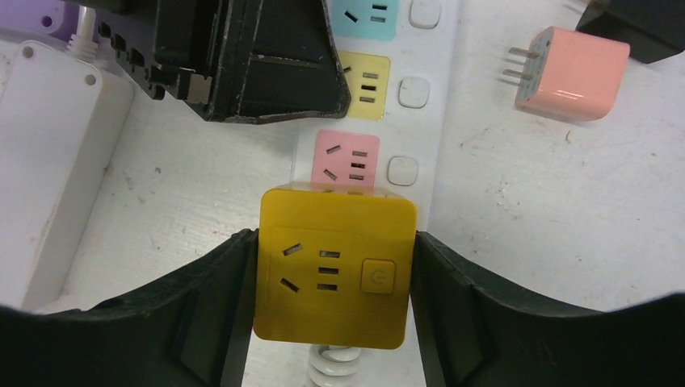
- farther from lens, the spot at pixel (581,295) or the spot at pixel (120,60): The spot at pixel (581,295).
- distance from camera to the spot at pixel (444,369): 0.10 m.
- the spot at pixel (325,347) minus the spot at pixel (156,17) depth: 0.11 m.
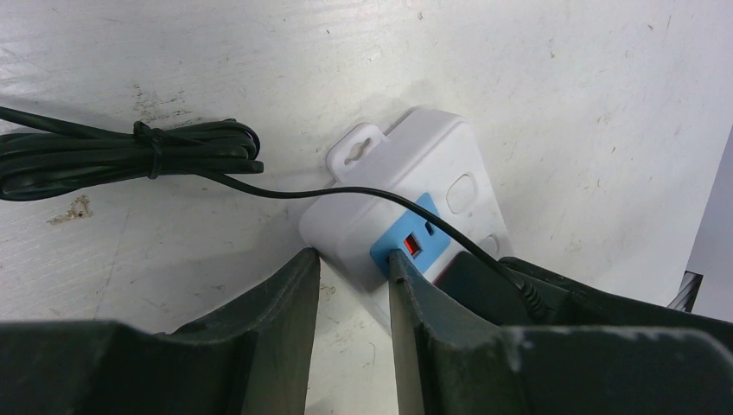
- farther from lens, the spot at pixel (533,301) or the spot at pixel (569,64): The spot at pixel (569,64).
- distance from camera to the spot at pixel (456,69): 0.18 m.
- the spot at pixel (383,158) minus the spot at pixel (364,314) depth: -0.04 m.
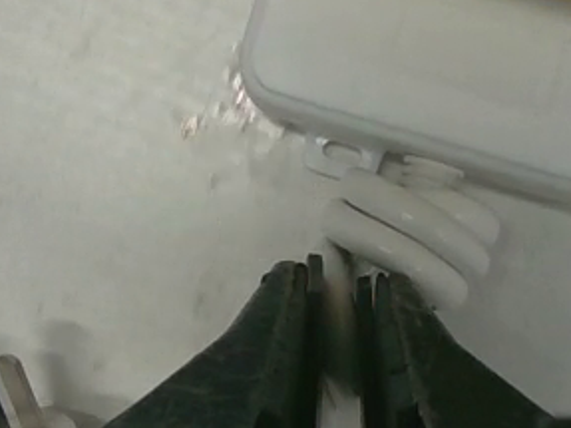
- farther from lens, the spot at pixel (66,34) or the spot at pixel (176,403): The spot at pixel (66,34).
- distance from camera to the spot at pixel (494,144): 0.15 m.
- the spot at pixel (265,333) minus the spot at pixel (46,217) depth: -0.07 m.
